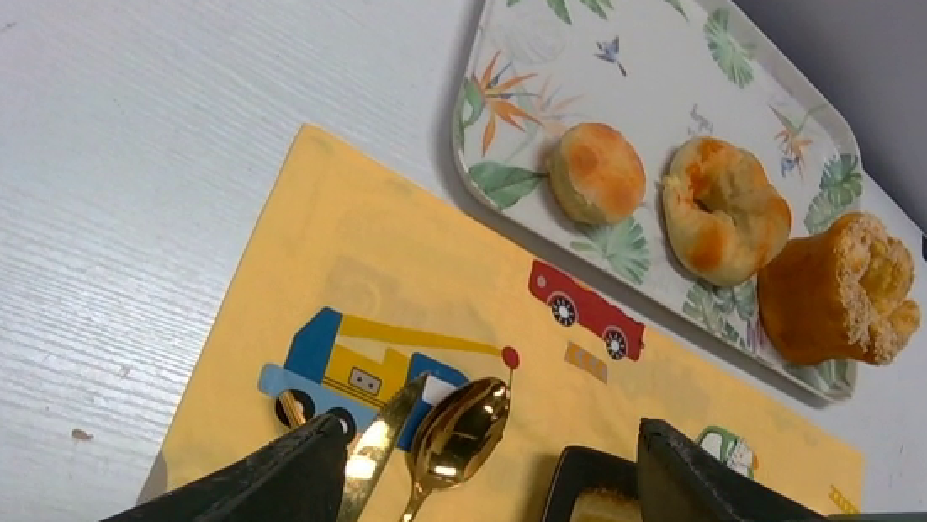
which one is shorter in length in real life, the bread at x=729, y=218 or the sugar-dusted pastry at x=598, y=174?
The sugar-dusted pastry
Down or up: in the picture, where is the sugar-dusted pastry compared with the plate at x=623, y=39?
Down
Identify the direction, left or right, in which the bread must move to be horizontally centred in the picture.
Left
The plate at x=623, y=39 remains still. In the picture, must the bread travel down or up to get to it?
Up
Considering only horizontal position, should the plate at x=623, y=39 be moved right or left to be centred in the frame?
Left
